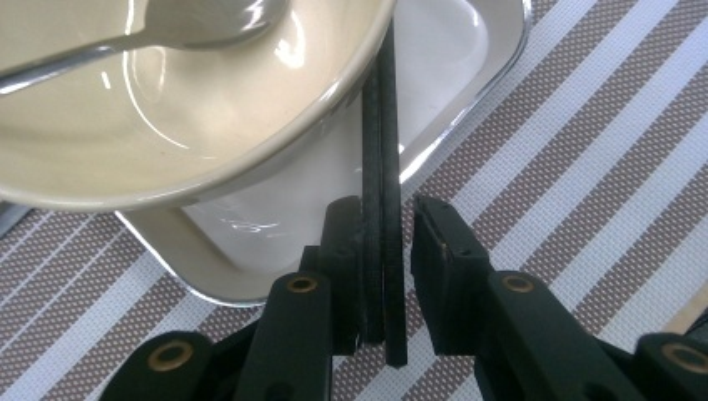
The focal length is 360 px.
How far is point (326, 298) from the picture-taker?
0.066 metres

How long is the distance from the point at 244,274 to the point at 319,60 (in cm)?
8.0

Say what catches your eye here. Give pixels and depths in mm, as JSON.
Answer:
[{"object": "black chopsticks", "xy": [381, 126], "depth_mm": 97}, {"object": "metal spoon", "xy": [166, 25], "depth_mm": 110}, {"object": "small white tray", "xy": [451, 67], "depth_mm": 138}, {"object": "cream bowl", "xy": [166, 126], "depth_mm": 125}]

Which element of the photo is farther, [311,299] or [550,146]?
[550,146]

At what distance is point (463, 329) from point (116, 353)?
12.4 centimetres

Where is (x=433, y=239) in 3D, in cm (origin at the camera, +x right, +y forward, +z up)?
(1.8, 8.3, -0.9)

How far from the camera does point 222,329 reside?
12.9 cm

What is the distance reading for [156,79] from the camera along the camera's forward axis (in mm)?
127

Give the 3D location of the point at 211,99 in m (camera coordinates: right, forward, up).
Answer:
(-0.050, 0.127, 0.036)

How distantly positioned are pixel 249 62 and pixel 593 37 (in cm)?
13.1

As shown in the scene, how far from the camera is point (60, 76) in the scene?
0.353 feet

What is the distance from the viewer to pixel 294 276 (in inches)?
2.83

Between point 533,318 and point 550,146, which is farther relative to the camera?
point 550,146

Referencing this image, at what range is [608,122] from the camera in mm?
135

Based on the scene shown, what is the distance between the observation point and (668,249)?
12.9 centimetres

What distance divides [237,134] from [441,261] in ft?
0.276

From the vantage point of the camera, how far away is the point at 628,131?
0.441ft

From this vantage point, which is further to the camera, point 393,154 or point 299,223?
point 299,223
